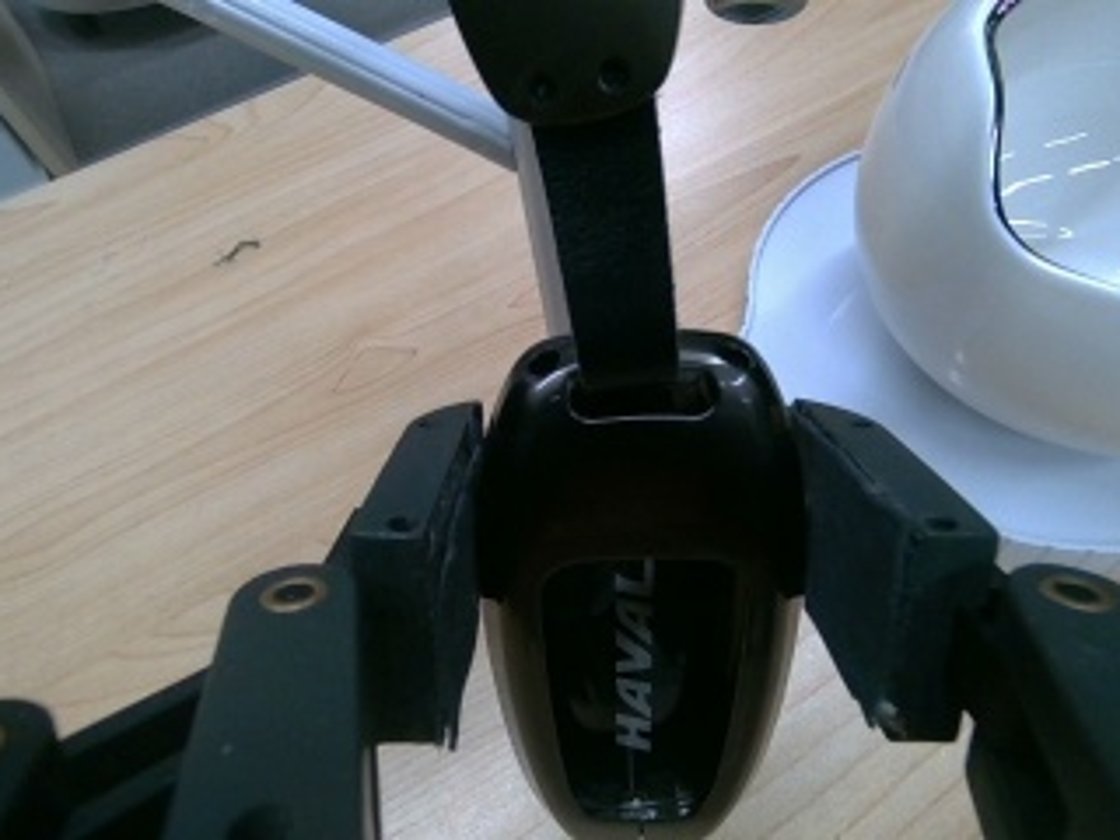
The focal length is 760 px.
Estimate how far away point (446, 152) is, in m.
0.325
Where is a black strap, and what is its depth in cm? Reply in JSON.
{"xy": [600, 155], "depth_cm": 7.6}
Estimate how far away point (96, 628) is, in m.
0.223
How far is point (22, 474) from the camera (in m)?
0.255
